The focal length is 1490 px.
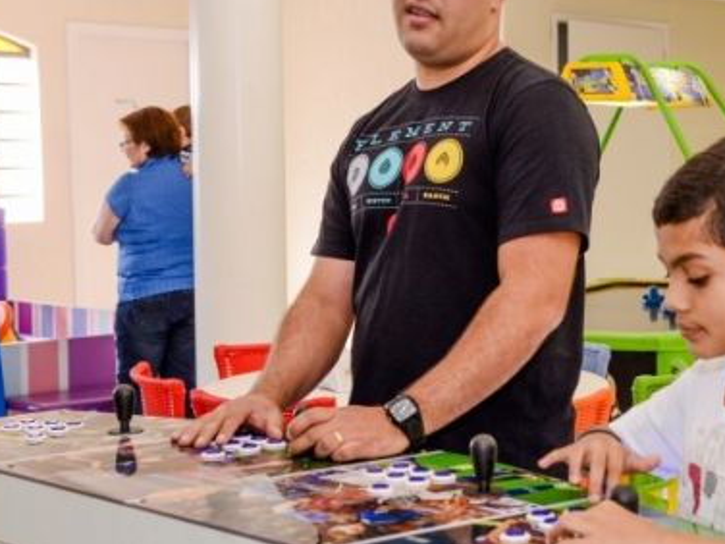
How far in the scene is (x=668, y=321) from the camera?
776cm

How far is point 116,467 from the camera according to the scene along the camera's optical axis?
6.78 feet

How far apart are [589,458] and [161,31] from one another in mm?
9391

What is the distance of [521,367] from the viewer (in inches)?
87.5

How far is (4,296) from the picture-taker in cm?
923

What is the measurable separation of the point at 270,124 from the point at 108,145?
4804mm

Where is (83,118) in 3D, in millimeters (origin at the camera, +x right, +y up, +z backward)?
(-1917, 1062, -10527)

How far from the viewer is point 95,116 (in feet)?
34.7

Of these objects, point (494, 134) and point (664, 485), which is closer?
point (494, 134)

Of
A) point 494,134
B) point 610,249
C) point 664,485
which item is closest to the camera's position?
point 494,134

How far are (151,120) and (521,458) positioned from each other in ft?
15.6

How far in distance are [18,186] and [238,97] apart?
4706 mm

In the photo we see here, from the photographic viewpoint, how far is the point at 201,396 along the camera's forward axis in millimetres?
4203

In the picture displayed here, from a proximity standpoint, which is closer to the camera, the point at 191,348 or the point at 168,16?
the point at 191,348

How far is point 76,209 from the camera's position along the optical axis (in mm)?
10494

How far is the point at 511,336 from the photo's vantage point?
214cm

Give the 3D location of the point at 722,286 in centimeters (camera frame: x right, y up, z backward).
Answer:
(43, -2, -178)

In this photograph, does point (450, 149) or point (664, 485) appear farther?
point (664, 485)

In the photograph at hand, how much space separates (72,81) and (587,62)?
444 centimetres

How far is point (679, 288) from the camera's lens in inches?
70.8

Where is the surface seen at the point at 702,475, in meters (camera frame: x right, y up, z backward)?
(0.43, -0.26, -1.86)

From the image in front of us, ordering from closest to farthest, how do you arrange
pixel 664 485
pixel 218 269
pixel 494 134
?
pixel 494 134, pixel 664 485, pixel 218 269

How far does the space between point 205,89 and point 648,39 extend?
191 inches
